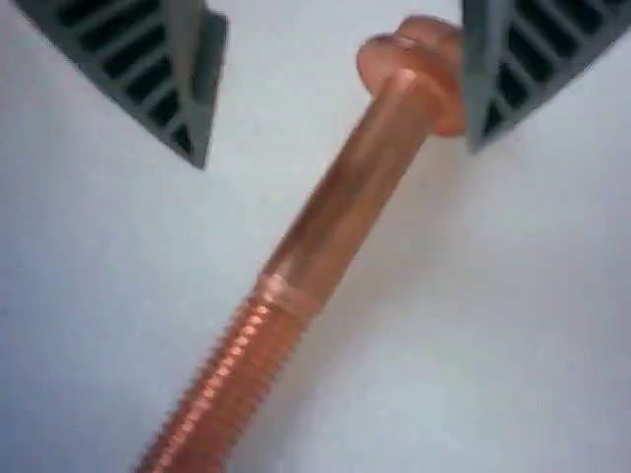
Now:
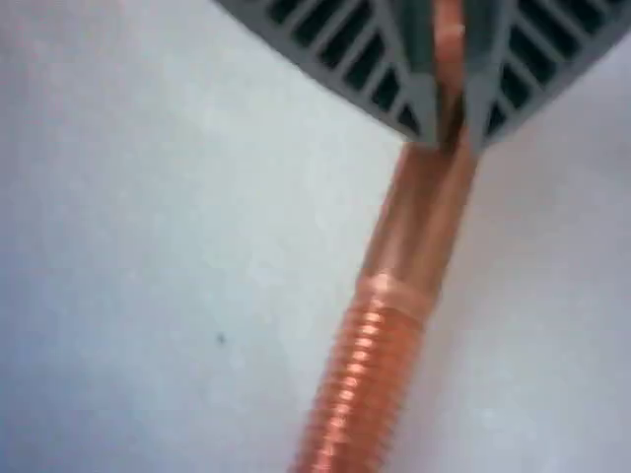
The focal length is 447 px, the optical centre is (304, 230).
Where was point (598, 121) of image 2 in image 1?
[571, 131]
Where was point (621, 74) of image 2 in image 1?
[590, 91]
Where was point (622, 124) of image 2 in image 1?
[591, 134]
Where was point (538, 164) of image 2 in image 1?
[519, 165]
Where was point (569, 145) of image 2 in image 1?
[545, 150]
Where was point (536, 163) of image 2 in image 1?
[518, 164]
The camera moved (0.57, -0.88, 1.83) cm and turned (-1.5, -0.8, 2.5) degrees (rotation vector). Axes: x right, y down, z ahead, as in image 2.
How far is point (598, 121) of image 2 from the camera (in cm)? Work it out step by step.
Match in image 1: (571, 131)
Lens distortion: small
With the camera's turn undone = (571, 131) rotated by (1.5, 0.8, -2.5) degrees = (576, 106)
Disparity in x = 576 - 598 = -22 px
Pixels from centre = 576 - 304 = 272 px
Depth = (focal length × move right - pixels from centre × move ahead) / disparity = (447 × 0.57 - 272 × 1.83) / (-22) = (254.79 - 497.76) / (-22) = -242.97 / (-22) = 11.0 cm
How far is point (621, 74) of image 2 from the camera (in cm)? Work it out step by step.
Match in image 1: (590, 91)
Lens distortion: small
With the camera's turn undone = (590, 91) rotated by (1.5, 0.8, -2.5) degrees = (595, 64)
Disparity in x = 595 - 621 = -26 px
Pixels from centre = 595 - 304 = 291 px
Depth = (focal length × move right - pixels from centre × move ahead) / disparity = (447 × 0.57 - 291 × 1.83) / (-26) = (254.79 - 532.53) / (-26) = -277.74 / (-26) = 10.7 cm
